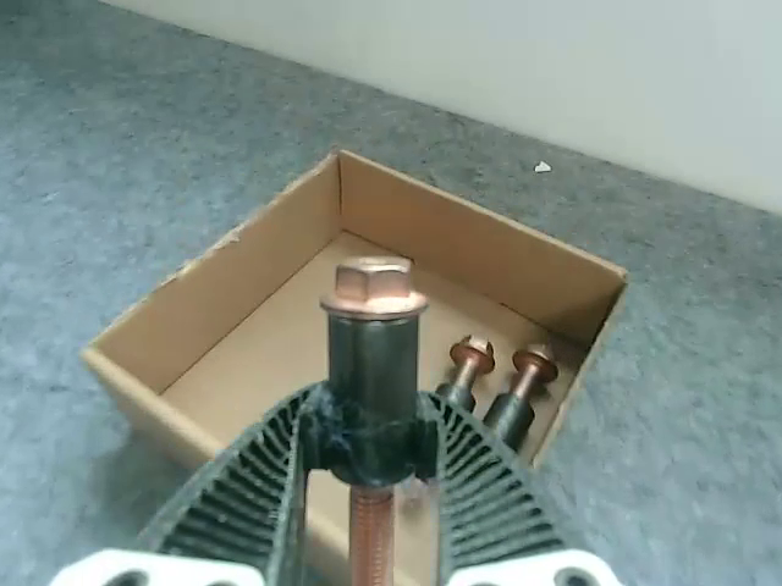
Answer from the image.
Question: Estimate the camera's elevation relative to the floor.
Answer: 21.3 centimetres

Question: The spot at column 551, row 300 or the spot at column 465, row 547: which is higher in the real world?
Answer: the spot at column 465, row 547

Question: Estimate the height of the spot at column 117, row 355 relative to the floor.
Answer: 4.0 centimetres

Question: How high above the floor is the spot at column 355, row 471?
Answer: 11.3 centimetres

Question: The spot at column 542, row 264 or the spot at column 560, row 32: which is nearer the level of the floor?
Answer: the spot at column 542, row 264

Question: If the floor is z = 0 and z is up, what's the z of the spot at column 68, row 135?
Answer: 0.0 centimetres

